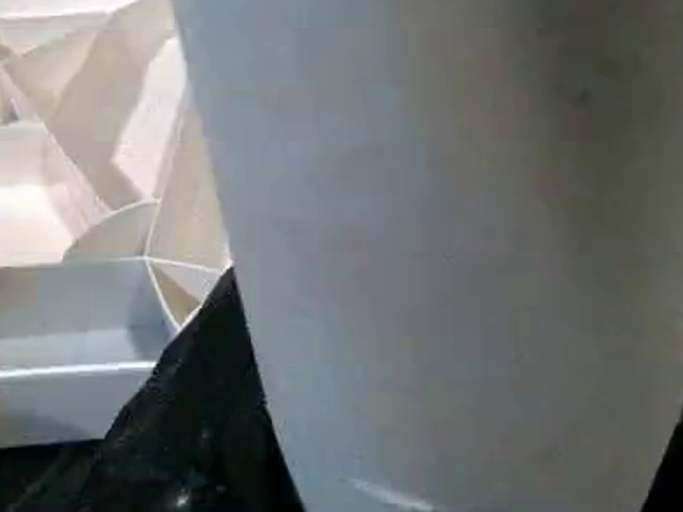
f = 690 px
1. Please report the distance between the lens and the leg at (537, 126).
Seen from the camera, the leg at (537, 126) lies at a depth of 1.6 inches.
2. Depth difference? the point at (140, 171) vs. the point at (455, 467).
Measured from the camera, the point at (140, 171) sits behind the point at (455, 467) by 10.6 inches.
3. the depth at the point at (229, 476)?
The distance from the camera to the point at (229, 476) is 2.7 inches.
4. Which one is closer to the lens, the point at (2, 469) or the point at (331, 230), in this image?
Between the point at (331, 230) and the point at (2, 469), the nearer to the camera turns out to be the point at (331, 230).
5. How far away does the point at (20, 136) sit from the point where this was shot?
The camera sees the point at (20, 136) at a depth of 13.9 inches.
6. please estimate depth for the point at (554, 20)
The camera sees the point at (554, 20) at a depth of 1.4 inches.
